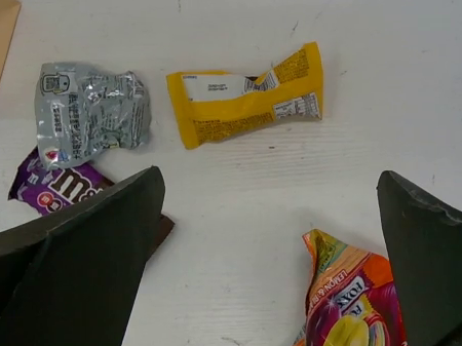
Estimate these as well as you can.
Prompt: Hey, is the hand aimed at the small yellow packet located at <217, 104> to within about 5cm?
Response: No

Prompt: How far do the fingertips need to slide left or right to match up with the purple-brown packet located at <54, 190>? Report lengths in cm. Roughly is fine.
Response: left by 18

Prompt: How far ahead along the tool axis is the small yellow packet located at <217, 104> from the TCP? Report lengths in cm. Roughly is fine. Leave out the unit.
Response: 14

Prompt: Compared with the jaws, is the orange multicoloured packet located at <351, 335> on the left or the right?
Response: right

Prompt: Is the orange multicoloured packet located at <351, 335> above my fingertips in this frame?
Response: No

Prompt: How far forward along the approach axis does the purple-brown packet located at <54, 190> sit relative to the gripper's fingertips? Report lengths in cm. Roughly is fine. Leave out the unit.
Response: 9

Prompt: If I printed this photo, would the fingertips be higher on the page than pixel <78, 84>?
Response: No

